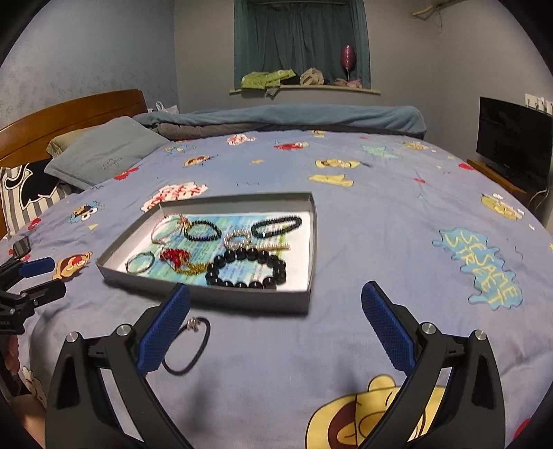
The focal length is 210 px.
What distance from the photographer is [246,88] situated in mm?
1931

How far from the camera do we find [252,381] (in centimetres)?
13.3

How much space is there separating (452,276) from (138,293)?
0.382 metres

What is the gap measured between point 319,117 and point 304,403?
120.4 cm

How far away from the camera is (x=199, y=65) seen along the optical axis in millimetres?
1776

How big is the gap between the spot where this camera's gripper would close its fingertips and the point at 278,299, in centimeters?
5.2

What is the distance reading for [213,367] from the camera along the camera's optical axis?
14.4cm

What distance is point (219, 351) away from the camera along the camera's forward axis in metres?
0.157

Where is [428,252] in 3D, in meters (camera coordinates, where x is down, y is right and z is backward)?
(0.034, 0.200, -0.222)

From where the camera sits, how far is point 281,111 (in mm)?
1075

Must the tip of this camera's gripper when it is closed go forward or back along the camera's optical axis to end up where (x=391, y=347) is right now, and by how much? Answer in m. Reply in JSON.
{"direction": "back", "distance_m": 0.060}

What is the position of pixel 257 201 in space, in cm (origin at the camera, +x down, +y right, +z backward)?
(-4.1, -2.6, -34.2)

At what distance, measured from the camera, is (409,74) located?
4.928 feet

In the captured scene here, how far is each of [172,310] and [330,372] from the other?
0.409ft

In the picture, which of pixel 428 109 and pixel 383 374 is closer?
pixel 383 374

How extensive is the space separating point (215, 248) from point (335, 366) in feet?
0.700

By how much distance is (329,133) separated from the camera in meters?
0.984

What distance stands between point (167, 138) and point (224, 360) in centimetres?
135.4

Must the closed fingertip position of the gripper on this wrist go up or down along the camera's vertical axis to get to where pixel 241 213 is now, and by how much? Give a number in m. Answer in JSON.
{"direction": "up", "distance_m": 0.058}

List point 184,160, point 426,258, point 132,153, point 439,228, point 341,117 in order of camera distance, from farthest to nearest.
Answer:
1. point 341,117
2. point 132,153
3. point 184,160
4. point 439,228
5. point 426,258

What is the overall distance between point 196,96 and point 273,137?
69.24 inches

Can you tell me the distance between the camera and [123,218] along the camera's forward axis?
15.56 inches

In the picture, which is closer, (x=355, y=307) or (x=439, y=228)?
(x=355, y=307)

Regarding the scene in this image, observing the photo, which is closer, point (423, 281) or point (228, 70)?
point (423, 281)

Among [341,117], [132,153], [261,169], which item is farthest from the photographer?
[341,117]

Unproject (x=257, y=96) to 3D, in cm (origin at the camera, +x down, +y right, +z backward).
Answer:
(-140.2, -17.3, -197.4)

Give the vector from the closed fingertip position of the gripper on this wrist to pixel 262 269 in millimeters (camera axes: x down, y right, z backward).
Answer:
(13, -15, -114)
